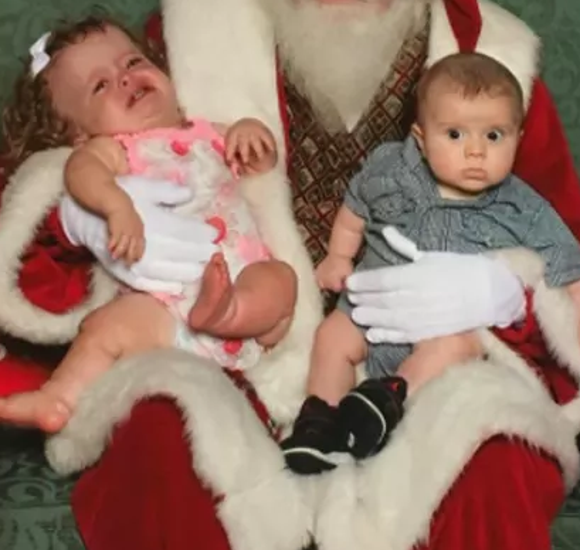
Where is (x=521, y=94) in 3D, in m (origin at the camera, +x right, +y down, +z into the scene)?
(0.31, -0.24, 2.22)

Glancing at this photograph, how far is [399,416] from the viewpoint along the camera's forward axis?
2.07 meters

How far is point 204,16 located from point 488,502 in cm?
91

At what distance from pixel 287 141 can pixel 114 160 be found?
12.8 inches

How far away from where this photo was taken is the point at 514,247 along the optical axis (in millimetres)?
2266

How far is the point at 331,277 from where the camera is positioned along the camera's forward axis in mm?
2355

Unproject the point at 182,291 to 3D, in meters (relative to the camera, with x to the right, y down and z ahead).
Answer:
(-0.14, 0.02, 2.24)

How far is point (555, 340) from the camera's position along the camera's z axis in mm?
2240

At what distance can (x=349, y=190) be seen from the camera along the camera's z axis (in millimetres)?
2355

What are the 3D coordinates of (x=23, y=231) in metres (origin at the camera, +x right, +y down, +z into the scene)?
(-0.37, -0.06, 2.31)

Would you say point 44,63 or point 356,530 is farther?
point 44,63

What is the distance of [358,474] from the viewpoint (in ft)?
6.66

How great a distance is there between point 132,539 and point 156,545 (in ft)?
0.12

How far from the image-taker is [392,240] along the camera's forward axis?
7.40 feet

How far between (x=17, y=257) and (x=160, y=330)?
248 mm

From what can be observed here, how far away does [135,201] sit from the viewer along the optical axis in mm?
2252

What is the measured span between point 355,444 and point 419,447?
0.10 meters

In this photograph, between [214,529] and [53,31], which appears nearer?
[214,529]

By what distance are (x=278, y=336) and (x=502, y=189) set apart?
37cm

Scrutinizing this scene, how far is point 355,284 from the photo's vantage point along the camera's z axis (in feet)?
7.42
